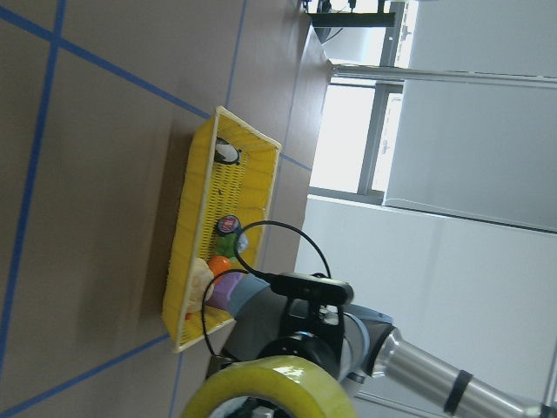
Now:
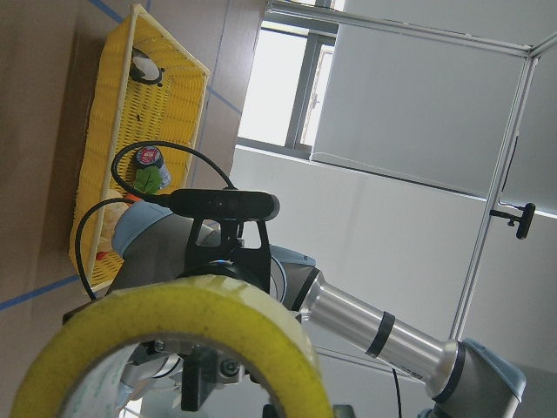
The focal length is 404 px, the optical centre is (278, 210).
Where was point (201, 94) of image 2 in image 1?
[274, 165]
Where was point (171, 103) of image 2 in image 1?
[248, 175]
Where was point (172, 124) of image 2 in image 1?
[249, 194]
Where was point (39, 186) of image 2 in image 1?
[141, 261]
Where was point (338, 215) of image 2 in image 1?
[415, 262]
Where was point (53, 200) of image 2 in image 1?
[151, 271]
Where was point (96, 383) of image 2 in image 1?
out of view
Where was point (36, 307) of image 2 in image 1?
[135, 364]
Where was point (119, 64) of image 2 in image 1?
[205, 155]
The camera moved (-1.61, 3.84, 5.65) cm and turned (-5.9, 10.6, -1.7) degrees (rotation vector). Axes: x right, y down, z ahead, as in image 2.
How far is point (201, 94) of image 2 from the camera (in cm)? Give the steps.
In image 1: (274, 165)
Lens distortion: small
Corrected for the turn = (274, 165) rotated by (5.9, -10.6, 1.7) degrees = (199, 120)
Shift in y = 120 − 94 = 26 px
Pixels from centre = 120 − 210 = -90 px
Depth = (focal length × move down − pixels from centre × move ahead) ÷ shift = (404 × 3.84 − (-90) × 5.65) ÷ 26 = (1551.36 − (-508.5)) ÷ 26 = 2059.86 ÷ 26 = 79.2 cm
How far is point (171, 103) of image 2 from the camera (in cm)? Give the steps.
In image 1: (248, 175)
Lens distortion: small
Corrected for the turn = (248, 175) rotated by (5.9, -10.6, 1.7) degrees = (172, 129)
Shift in y = 129 − 103 = 26 px
Pixels from centre = 129 − 210 = -81 px
Depth = (focal length × move down − pixels from centre × move ahead) ÷ shift = (404 × 3.84 − (-81) × 5.65) ÷ 26 = (1551.36 − (-457.65)) ÷ 26 = 2009.01 ÷ 26 = 77.3 cm
